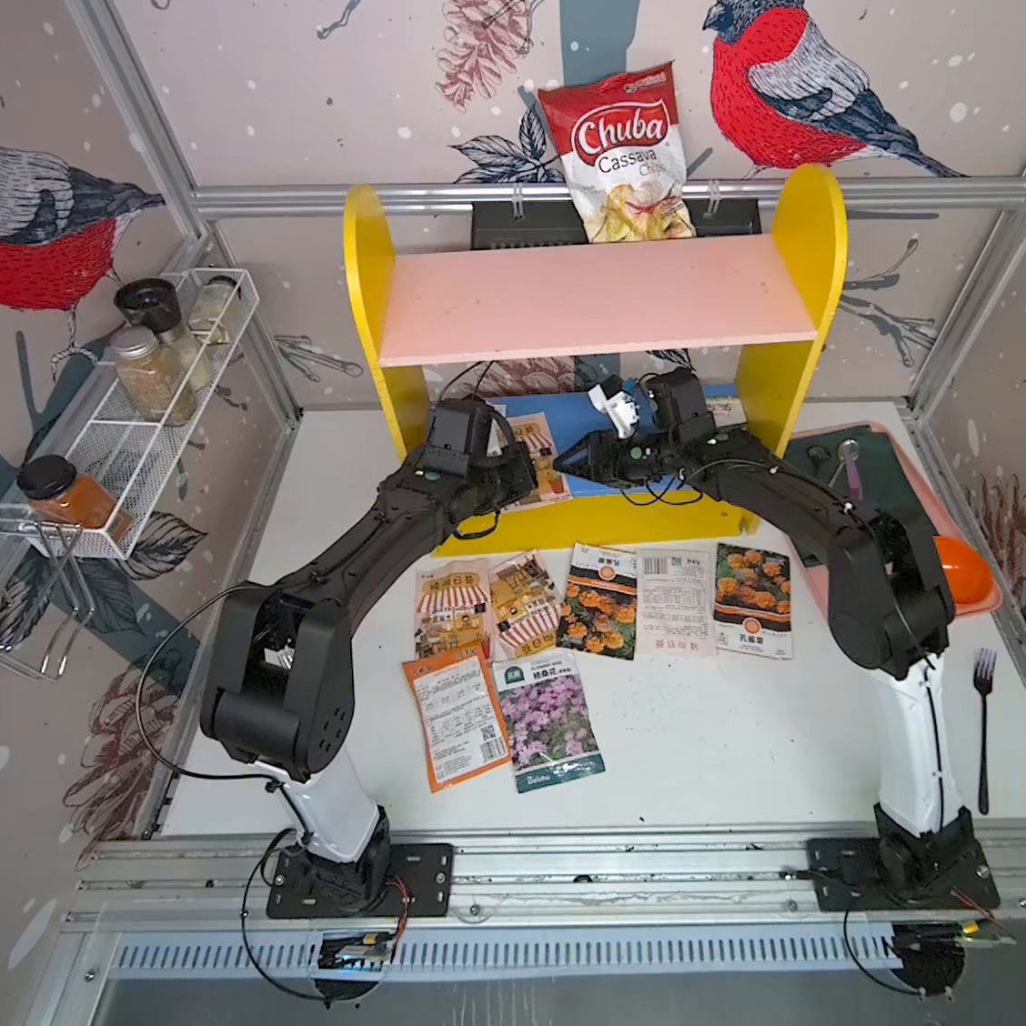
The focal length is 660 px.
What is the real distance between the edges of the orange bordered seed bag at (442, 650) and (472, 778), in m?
0.169
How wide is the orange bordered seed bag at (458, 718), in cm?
10.7
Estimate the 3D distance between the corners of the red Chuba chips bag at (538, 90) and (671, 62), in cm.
18.1
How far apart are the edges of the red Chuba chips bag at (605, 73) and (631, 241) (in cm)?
20.9
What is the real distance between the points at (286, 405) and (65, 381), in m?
0.488
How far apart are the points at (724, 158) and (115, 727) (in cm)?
110.1
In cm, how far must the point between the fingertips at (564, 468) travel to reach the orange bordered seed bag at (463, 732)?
37.1
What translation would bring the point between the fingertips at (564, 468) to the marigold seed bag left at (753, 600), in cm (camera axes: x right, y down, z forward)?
27.8, 19.5, 4.5
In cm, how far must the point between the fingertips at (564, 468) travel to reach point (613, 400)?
12.0
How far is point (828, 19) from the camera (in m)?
0.818
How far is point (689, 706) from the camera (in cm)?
88.2
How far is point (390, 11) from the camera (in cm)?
80.6
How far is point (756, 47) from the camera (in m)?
0.840
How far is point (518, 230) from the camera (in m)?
0.928
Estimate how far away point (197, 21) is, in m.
0.790
